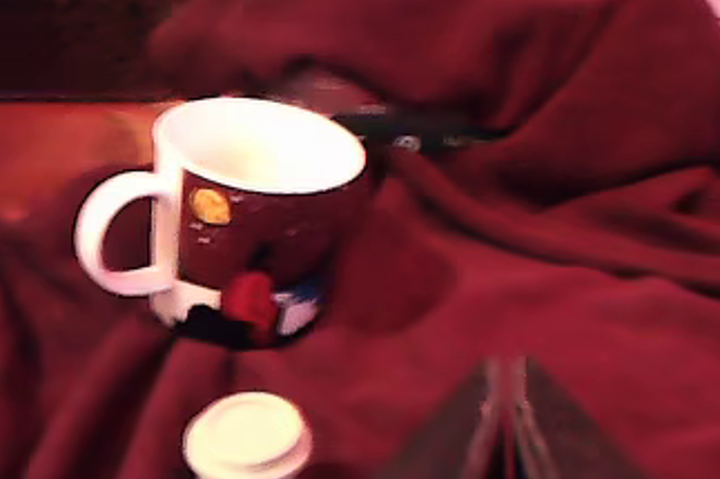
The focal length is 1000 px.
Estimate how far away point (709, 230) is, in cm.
52.9
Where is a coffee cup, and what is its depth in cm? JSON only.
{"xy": [257, 192], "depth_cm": 37.0}
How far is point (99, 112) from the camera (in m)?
0.613
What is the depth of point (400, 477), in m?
0.096
